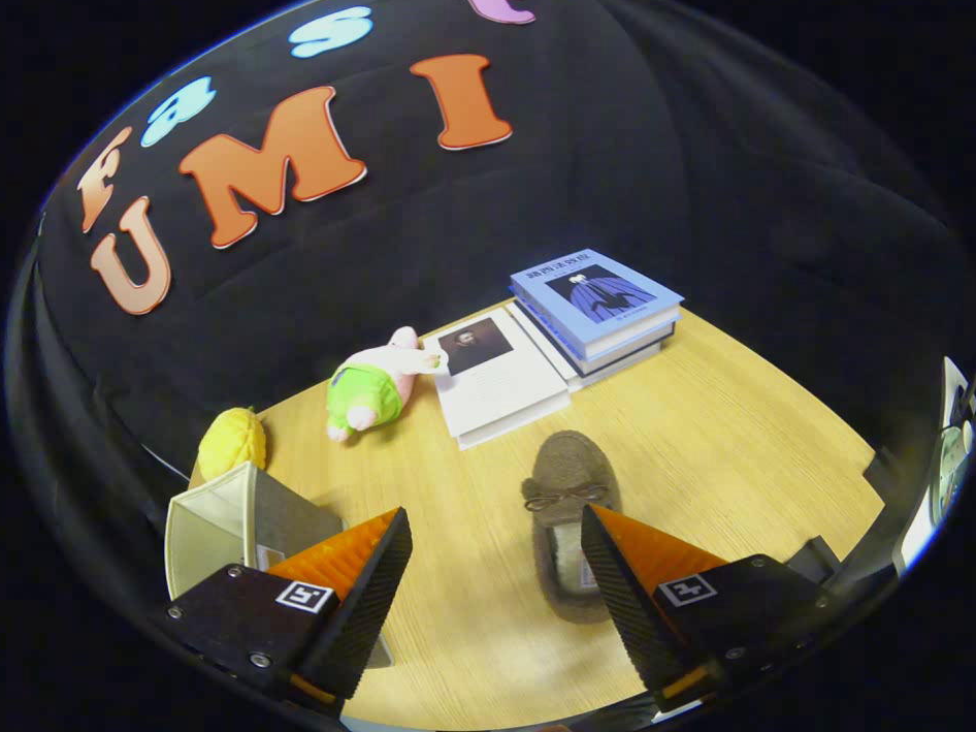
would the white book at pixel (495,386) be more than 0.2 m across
no
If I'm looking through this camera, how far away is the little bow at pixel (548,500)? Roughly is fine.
26 cm
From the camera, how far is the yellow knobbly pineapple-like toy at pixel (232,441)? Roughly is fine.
44 cm
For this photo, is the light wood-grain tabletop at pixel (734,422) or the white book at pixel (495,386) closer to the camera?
the light wood-grain tabletop
